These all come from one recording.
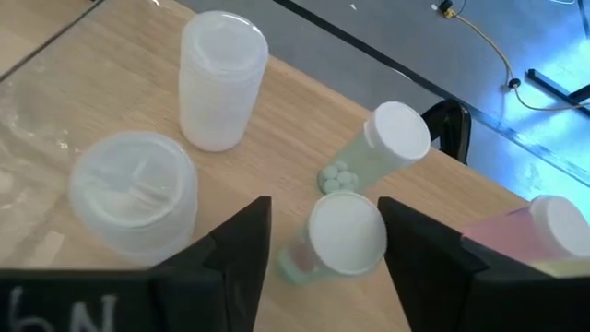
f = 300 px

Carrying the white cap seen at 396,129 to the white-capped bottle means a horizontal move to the left in the frame.
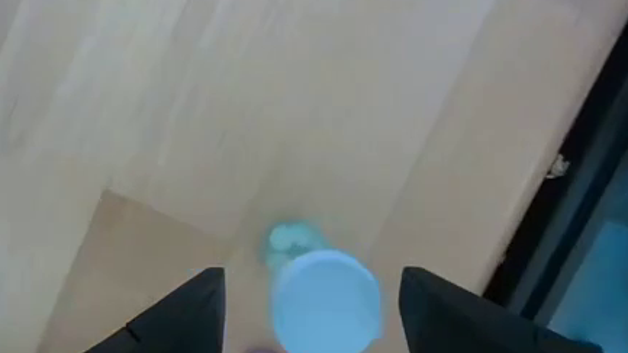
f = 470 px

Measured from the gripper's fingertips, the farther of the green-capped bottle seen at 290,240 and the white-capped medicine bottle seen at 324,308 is the green-capped bottle.
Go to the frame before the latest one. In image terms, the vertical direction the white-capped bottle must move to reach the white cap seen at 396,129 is down.
